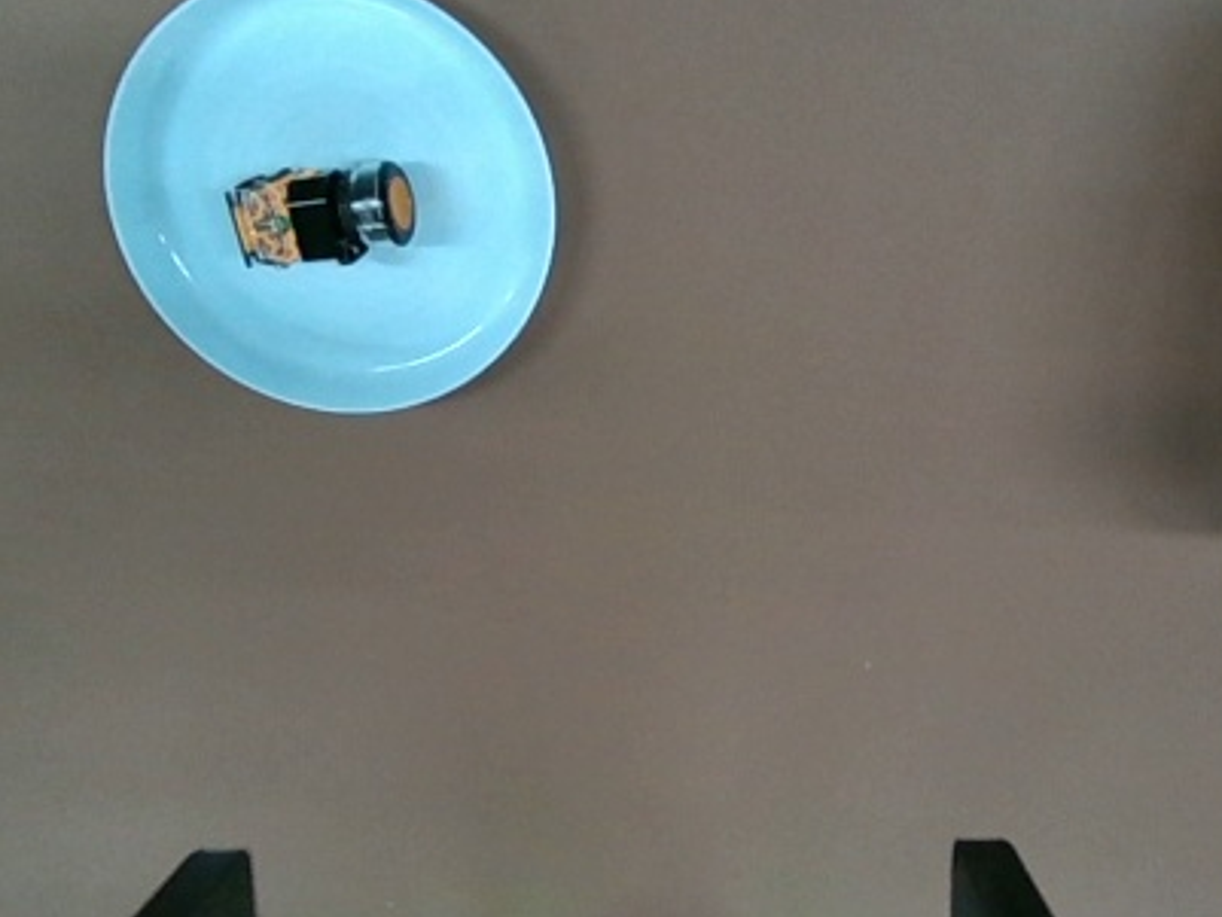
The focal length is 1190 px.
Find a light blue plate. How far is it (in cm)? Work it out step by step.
Location: (281, 68)
Edge pixels: (163, 22), (494, 354)
Size in pixels = sqrt((494 - 163)^2 + (354 - 22)^2) = 469 px
Actual size ≈ 18.5 cm
Depth = focal length * actual size / size in pixels = 1190 * 18.5 / 469 = 46.9 cm
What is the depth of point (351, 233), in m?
0.48
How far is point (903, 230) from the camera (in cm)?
50.1
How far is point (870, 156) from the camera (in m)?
0.49
